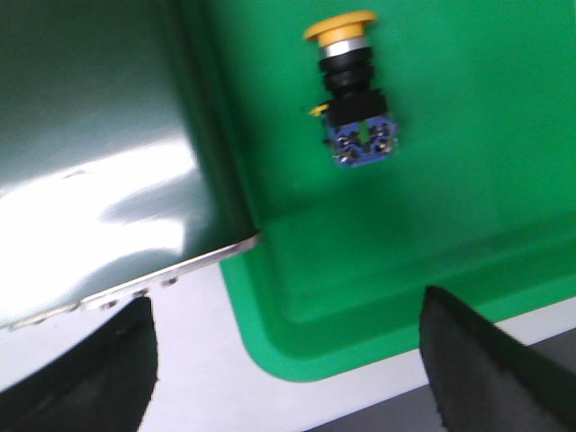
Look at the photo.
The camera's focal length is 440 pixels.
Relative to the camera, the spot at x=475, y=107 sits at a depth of 27 cm.
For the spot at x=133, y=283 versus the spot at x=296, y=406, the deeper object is the spot at x=296, y=406.
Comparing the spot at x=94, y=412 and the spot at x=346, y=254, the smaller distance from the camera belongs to the spot at x=94, y=412.
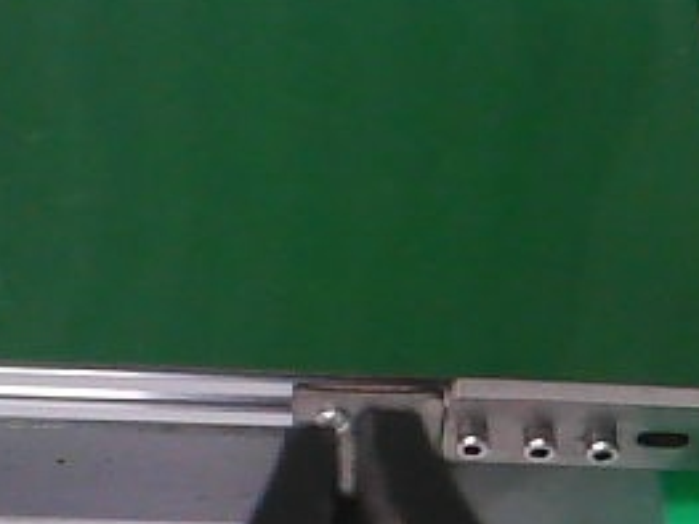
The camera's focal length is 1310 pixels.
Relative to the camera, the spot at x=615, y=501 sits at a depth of 35 cm.
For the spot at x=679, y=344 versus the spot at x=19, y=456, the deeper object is the spot at x=19, y=456.
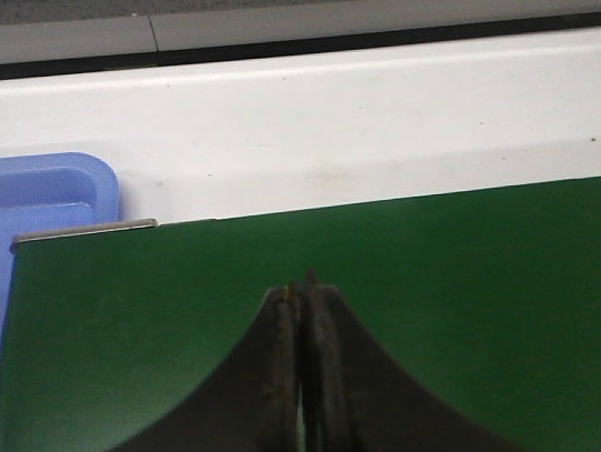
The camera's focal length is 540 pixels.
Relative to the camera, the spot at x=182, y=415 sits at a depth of 7 cm.
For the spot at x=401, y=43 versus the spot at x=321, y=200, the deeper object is the spot at x=401, y=43.
